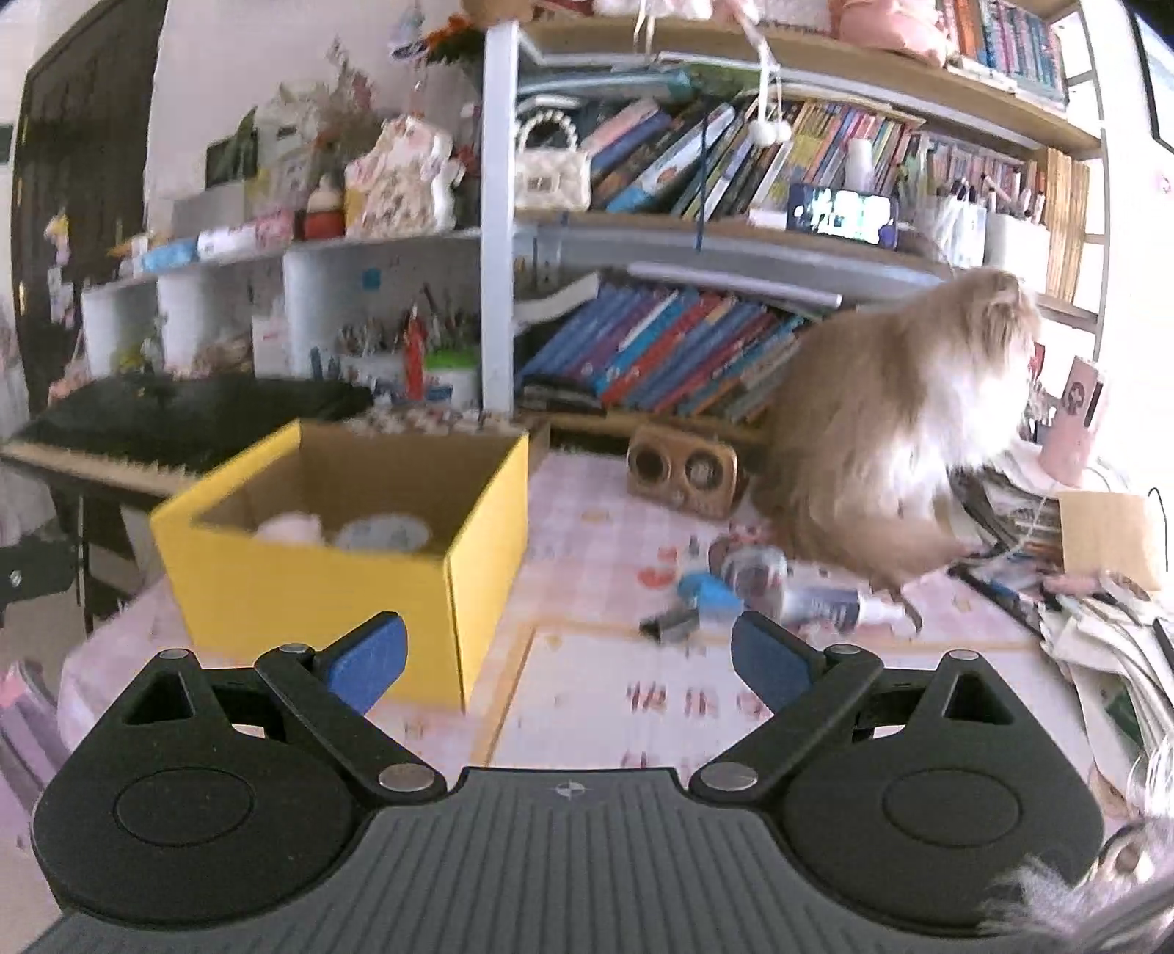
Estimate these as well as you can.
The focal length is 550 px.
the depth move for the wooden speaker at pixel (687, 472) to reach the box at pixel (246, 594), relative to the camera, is closer
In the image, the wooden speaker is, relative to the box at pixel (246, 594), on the right.
